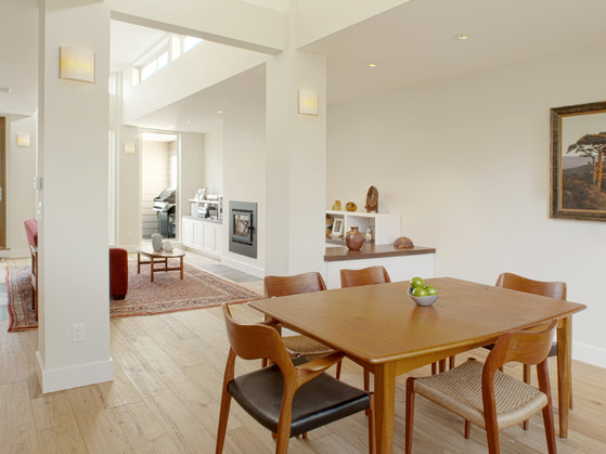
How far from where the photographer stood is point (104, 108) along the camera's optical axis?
308cm

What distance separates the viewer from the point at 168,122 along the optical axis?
26.9ft

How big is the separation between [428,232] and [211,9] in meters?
3.02

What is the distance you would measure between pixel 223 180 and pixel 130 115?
6.56ft

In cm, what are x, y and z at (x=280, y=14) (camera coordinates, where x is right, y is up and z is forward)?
(-20, 177, 404)

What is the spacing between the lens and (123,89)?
8.70m

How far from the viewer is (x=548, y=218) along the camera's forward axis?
406cm

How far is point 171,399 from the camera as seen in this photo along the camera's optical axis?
2909mm

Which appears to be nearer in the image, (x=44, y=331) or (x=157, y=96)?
(x=44, y=331)

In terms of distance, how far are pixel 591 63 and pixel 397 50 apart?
1461 mm

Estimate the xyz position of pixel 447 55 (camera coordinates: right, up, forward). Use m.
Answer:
(1.19, 1.41, 4.02)

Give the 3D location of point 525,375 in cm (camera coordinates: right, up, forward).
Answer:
(129, -87, 282)

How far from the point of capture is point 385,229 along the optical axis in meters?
5.34

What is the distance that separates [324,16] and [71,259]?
8.26 feet

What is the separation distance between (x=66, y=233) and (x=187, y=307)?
2.35 meters

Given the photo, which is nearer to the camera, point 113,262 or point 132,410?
point 132,410

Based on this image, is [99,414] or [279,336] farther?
[99,414]

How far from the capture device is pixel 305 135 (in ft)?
13.4

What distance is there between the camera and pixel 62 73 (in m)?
2.94

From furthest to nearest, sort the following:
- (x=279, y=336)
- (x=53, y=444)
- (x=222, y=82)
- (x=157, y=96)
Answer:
(x=157, y=96)
(x=222, y=82)
(x=53, y=444)
(x=279, y=336)

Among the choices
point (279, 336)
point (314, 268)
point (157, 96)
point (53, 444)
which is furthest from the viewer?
point (157, 96)

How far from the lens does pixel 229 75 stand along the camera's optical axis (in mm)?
4896

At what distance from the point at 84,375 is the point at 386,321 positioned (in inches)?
82.1
